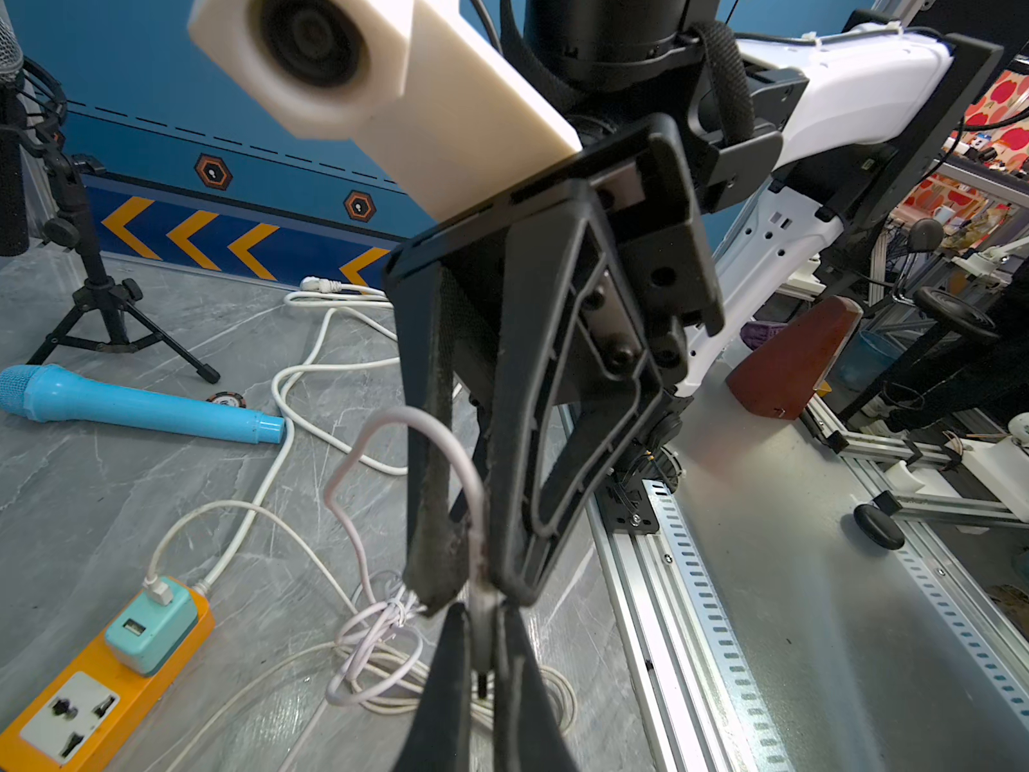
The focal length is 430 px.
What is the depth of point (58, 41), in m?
0.49
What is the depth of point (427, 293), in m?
0.12
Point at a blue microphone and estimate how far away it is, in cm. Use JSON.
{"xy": [42, 392], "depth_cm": 38.0}
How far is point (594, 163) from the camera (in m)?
0.11
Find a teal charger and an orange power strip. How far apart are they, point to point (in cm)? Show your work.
Teal charger: at (149, 628), depth ~ 25.9 cm
Orange power strip: at (132, 709), depth ~ 27.2 cm
Offset across the image ~ 5.9 cm
Depth offset = 27.2 - 25.9 = 1.3 cm
Distance = sqrt(offset across the image**2 + depth offset**2) = sqrt(5.9**2 + 1.3**2) = 6.0 cm
